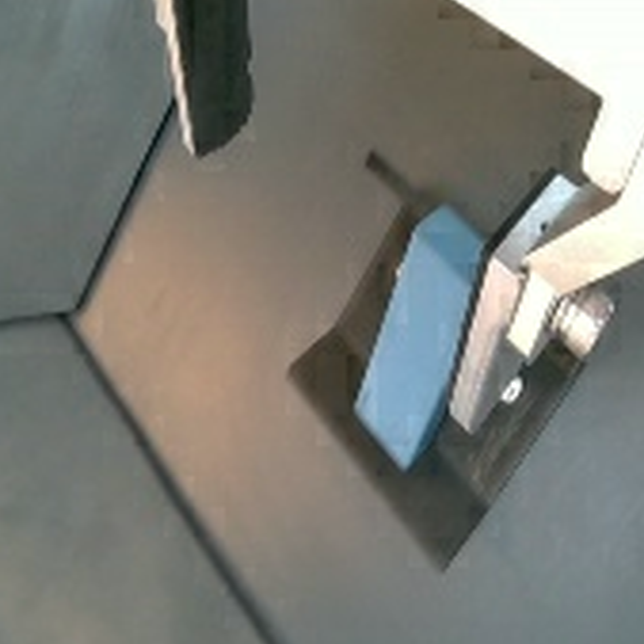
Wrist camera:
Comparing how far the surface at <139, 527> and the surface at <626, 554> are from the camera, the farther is the surface at <139, 527>.
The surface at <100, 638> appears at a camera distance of 36.4 centimetres.
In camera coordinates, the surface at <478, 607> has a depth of 33.0 centimetres.
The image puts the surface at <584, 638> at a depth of 30.7 centimetres.
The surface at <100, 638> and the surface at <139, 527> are 5.9 centimetres apart.
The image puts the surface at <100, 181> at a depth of 43.8 centimetres.
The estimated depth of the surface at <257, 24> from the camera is 40.7 centimetres.
